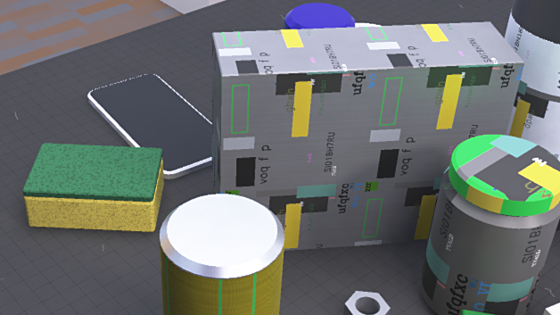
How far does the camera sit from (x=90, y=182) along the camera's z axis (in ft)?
1.92

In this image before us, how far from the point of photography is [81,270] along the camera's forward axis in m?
0.56

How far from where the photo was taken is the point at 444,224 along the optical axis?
1.657 ft

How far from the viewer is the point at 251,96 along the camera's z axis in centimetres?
50.4

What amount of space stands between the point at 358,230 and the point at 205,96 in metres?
0.24

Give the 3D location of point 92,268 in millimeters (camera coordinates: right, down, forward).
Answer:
(-133, 79, 561)

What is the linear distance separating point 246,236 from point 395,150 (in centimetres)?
17.2

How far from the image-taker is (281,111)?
51.5cm

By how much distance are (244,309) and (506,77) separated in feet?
0.79

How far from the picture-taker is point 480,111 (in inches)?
21.33

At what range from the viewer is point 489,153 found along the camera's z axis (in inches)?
19.78

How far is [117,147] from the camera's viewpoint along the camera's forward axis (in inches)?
24.46

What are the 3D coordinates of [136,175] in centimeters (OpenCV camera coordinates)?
(-10.7, 1.3, 59.4)

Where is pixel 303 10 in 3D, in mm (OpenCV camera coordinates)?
(18, -112, 610)

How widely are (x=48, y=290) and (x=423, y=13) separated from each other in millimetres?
564

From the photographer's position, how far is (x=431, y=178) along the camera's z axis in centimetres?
56.9
